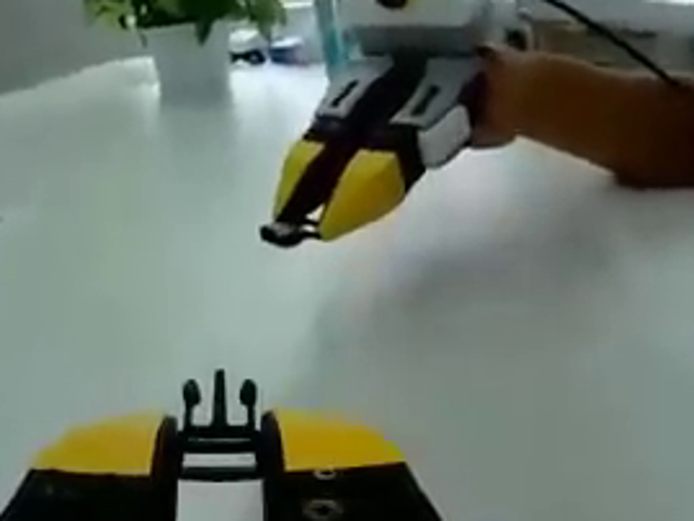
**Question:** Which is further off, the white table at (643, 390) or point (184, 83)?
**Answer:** point (184, 83)

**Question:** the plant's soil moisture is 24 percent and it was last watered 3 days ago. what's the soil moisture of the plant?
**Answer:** 24 percent

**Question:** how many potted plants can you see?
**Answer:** there's one potted plant, at the top left.

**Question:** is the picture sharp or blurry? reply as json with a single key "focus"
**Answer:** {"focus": "blurry"}

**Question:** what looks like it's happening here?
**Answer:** someone seems to be moving a hand-held gripper around over a table, with a small dark item at its tips.

